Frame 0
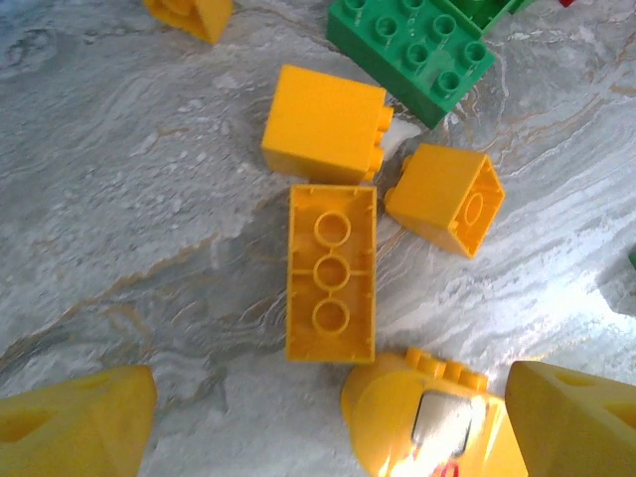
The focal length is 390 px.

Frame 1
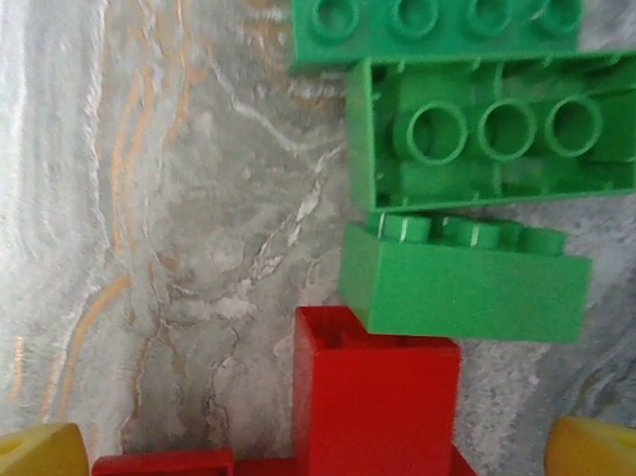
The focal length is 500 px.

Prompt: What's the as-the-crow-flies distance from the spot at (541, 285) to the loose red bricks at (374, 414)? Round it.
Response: Around 2 inches, point to point.

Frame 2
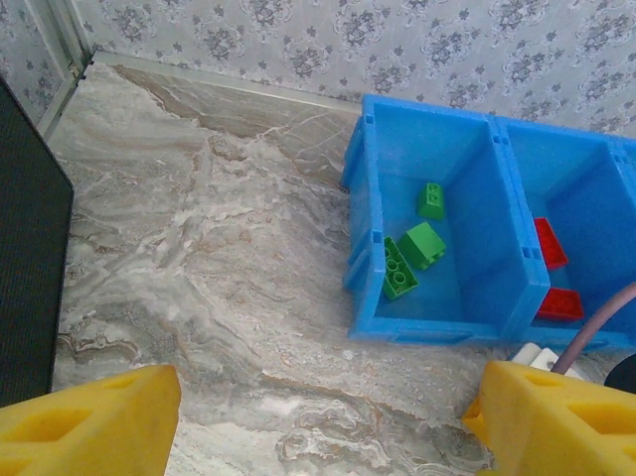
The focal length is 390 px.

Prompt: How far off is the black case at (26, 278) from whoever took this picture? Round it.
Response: Roughly 12 inches.

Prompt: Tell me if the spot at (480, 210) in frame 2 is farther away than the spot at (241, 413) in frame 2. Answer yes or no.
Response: yes

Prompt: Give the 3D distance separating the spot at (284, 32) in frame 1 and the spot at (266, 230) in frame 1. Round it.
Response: Close to 2 inches.

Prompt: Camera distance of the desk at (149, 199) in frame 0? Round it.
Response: About 6 inches from the camera.

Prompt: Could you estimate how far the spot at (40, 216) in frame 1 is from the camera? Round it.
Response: Roughly 5 inches from the viewpoint.

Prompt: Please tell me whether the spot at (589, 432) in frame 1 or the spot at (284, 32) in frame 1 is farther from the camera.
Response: It would be the spot at (284, 32) in frame 1.

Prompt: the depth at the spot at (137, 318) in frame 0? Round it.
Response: Its depth is about 6 inches.

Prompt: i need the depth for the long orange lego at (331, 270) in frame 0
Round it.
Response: Estimated at 6 inches.

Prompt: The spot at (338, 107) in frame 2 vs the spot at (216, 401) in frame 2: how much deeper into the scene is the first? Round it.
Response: Looks like 8 inches.

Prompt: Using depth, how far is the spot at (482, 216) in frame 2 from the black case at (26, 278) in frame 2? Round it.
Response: The distance is about 17 inches.

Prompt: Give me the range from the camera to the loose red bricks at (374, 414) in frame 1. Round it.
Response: About 4 inches.

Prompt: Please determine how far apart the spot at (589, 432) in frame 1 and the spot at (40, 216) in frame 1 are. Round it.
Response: Approximately 5 inches.

